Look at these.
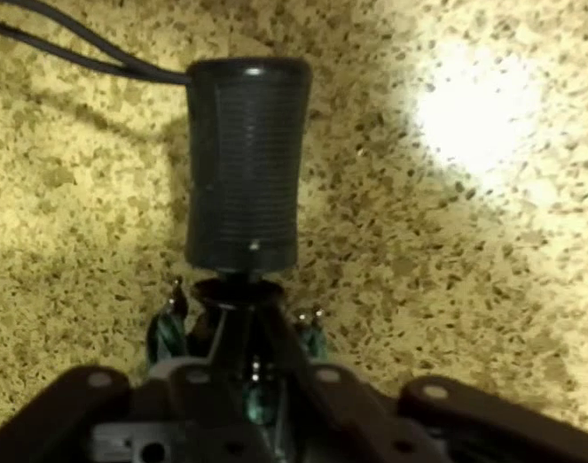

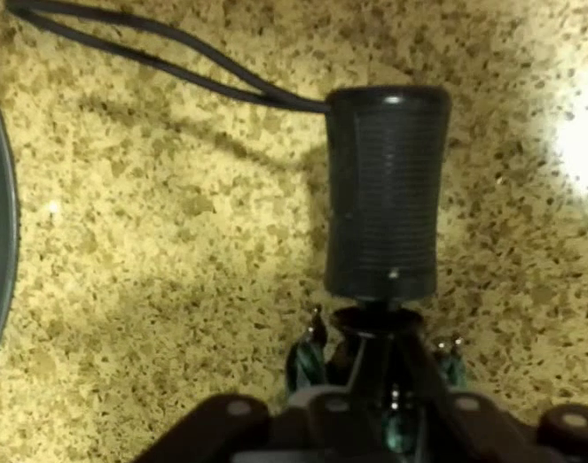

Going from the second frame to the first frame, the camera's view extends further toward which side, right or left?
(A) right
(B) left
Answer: (A) right
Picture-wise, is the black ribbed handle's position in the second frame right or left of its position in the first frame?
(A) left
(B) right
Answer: (B) right
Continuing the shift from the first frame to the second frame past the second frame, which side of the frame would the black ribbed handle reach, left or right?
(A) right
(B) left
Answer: (A) right
